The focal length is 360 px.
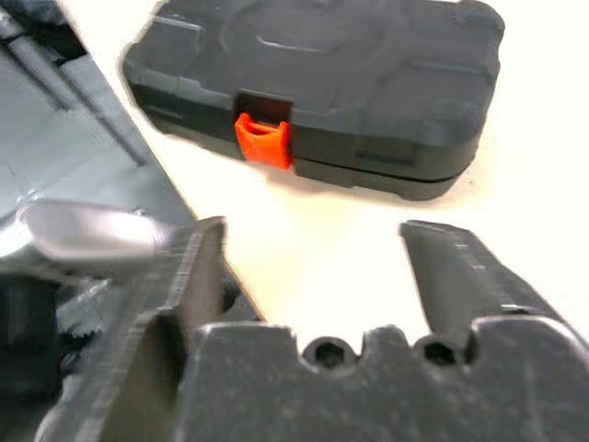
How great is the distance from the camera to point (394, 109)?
0.606 feet

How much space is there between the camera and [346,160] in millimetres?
203

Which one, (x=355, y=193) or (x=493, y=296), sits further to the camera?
(x=355, y=193)

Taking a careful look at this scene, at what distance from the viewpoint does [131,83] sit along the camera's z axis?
0.748 ft

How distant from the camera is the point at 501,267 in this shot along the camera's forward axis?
7.2 cm

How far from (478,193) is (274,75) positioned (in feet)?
0.486

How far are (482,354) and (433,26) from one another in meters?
0.211

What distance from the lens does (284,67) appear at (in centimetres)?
20.5

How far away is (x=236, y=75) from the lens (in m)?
0.207

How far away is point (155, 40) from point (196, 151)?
0.263ft

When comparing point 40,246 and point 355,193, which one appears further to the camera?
point 40,246

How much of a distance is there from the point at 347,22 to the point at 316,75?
0.157 feet

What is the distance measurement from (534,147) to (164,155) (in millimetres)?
266

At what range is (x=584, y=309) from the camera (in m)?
0.195

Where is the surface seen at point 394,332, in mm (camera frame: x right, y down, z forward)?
(18, 19, 62)

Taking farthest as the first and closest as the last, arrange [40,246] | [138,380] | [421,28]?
1. [40,246]
2. [421,28]
3. [138,380]

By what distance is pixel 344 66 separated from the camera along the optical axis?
0.659ft

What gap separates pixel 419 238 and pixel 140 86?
0.662 feet

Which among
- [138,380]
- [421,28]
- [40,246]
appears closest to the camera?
[138,380]

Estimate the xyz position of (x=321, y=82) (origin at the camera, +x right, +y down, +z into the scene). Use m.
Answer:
(0.017, -0.075, 0.197)

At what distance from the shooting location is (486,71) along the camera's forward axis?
19.2 cm

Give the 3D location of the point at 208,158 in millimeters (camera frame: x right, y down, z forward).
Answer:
(-62, -47, 274)

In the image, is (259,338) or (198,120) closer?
(259,338)
